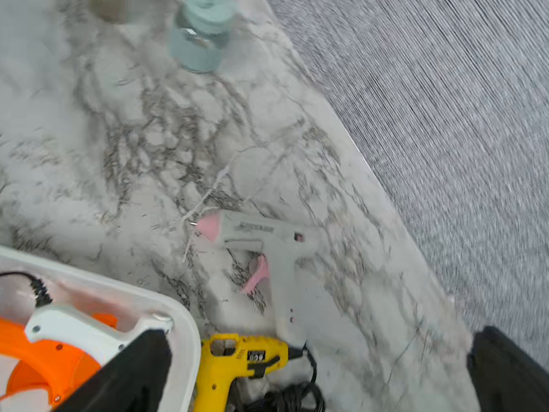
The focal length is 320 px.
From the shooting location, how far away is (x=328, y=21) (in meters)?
0.581

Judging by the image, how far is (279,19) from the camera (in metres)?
0.653

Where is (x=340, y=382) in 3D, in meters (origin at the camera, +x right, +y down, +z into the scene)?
(0.089, 0.211, 0.434)

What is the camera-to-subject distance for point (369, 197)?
0.574 meters

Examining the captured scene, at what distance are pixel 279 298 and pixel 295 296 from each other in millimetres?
25

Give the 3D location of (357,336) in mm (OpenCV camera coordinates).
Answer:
(121, 172, 465)

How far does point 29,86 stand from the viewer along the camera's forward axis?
1.309 ft

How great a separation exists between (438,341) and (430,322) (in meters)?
0.028

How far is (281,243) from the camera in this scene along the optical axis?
0.422m

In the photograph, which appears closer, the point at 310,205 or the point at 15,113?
the point at 15,113

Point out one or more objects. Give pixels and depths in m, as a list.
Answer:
- yellow glue gun [221, 380]: 0.360 m
- white-and-pink glue gun [271, 242]: 0.417 m

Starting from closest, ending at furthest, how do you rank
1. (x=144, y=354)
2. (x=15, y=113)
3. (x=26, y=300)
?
(x=144, y=354) < (x=26, y=300) < (x=15, y=113)

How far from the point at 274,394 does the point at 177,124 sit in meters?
0.337

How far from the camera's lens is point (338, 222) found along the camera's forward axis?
522 millimetres

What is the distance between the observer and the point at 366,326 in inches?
18.81

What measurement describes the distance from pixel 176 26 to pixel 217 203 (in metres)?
0.244

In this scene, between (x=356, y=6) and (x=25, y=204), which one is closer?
(x=25, y=204)

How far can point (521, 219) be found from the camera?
0.439 metres
